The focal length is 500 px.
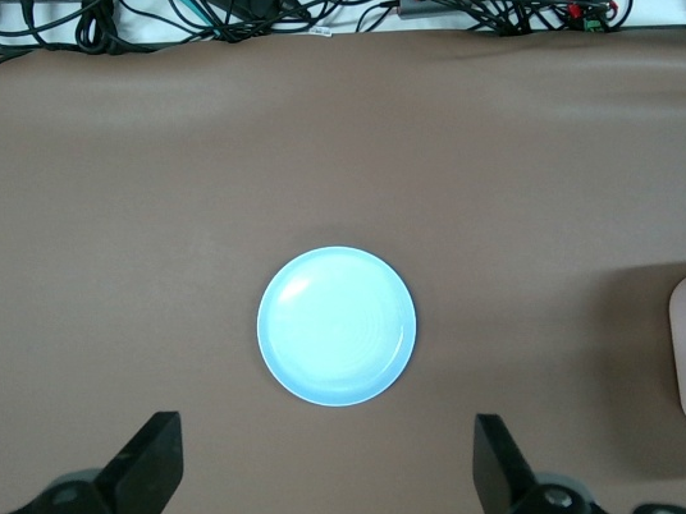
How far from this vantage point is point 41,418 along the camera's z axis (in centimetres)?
59.6

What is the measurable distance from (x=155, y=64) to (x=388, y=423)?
1.745ft

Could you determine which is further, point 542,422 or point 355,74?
point 355,74

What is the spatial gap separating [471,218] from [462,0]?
27.3 cm

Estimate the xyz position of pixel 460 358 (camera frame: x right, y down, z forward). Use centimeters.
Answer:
(14.2, 12.3, 59.5)

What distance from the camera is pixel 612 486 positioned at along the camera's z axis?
0.581 meters

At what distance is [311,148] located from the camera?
0.619m

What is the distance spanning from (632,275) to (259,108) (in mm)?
510

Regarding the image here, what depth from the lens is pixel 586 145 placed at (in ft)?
2.017

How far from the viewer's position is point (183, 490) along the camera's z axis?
587 mm

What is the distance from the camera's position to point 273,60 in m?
0.630

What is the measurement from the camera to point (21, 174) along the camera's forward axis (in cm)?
62.0

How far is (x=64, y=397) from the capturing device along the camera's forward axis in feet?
1.961

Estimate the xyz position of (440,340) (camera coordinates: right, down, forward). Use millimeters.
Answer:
(119, 101, 597)

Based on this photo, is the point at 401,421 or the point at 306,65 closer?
the point at 401,421

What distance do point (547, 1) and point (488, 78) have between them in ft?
0.414

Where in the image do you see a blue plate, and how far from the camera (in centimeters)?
(338, 324), 59.4 centimeters
